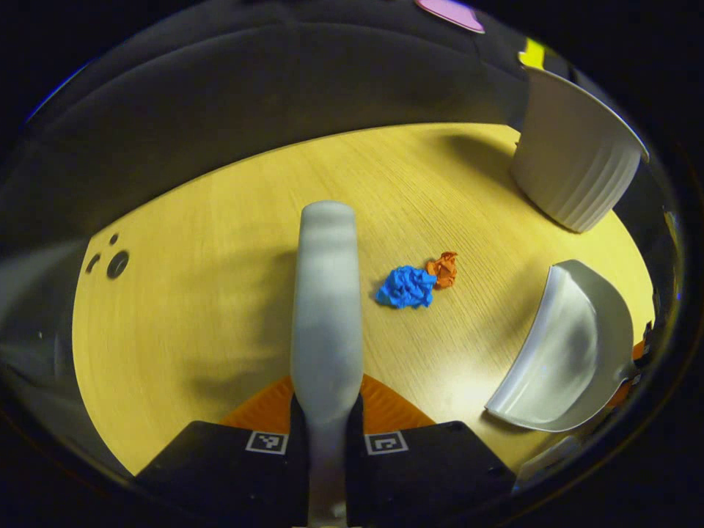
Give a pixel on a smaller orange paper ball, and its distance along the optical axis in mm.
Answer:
(443,270), 196 mm

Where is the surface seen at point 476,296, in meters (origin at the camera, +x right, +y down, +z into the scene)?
(0.114, 0.033, 0.191)

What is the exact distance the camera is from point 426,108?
333 millimetres

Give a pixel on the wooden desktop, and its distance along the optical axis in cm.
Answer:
(206, 309), 18.0 cm

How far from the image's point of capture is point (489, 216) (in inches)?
9.51

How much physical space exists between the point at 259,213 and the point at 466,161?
311 mm

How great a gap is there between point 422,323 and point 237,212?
233mm

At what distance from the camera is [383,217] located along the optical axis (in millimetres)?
235

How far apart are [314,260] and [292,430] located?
100mm

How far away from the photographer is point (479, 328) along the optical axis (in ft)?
0.58

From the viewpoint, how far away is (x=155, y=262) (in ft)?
0.67

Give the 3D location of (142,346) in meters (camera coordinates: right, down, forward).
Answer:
(-0.209, 0.096, 0.153)

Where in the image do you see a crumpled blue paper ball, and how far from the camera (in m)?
[406,287], 0.181 m

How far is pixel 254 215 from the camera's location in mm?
237

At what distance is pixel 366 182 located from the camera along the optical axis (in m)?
0.26

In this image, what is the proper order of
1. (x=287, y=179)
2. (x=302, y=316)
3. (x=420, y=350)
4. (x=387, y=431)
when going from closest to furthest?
(x=387, y=431) < (x=302, y=316) < (x=420, y=350) < (x=287, y=179)

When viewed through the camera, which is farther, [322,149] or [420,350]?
[322,149]

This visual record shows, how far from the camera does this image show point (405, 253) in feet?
0.70

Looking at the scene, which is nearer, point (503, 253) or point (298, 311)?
point (298, 311)

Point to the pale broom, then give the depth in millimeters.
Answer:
(325, 292), 122 millimeters

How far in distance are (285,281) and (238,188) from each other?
0.17 m

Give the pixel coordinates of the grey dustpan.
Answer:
(568, 352)

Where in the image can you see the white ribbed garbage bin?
[576,164]
